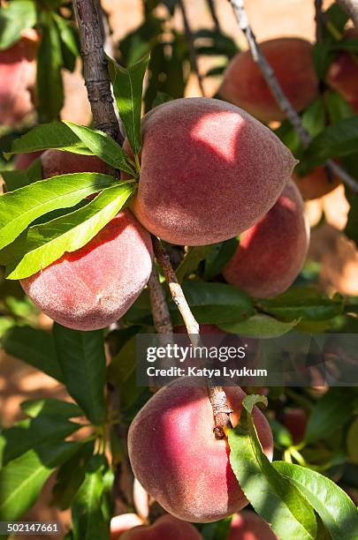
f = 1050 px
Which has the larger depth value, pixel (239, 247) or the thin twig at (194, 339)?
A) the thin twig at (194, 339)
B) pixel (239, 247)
B
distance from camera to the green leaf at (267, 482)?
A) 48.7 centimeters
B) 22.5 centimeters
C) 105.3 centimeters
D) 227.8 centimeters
A
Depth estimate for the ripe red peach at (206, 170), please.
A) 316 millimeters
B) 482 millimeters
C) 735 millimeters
B
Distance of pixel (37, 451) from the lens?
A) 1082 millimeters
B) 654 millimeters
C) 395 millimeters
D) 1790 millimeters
B
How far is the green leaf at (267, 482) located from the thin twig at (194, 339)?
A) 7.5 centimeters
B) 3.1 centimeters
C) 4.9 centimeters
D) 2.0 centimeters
A
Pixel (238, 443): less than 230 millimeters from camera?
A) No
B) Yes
A
